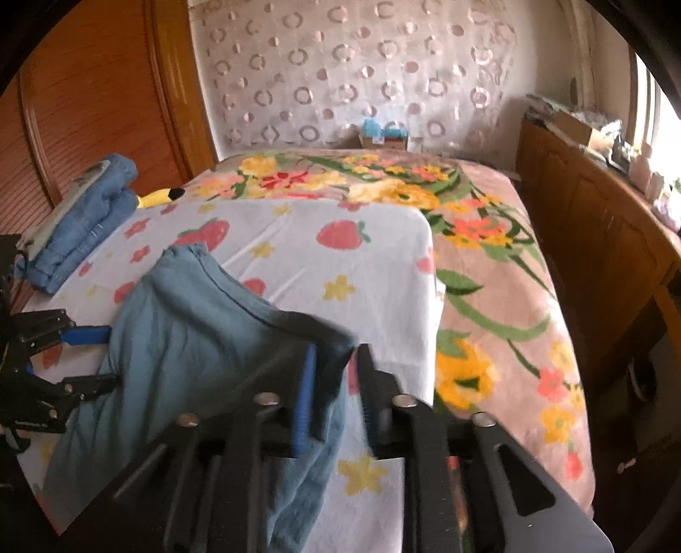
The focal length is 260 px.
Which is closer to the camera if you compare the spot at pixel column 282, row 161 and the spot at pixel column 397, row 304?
spot at pixel column 397, row 304
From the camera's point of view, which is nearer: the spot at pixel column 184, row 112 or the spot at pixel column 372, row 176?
spot at pixel column 372, row 176
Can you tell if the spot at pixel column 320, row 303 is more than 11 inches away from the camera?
No.
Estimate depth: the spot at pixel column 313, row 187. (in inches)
37.7
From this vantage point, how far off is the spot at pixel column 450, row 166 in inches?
40.1
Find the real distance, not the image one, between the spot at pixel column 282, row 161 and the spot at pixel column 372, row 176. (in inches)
19.0
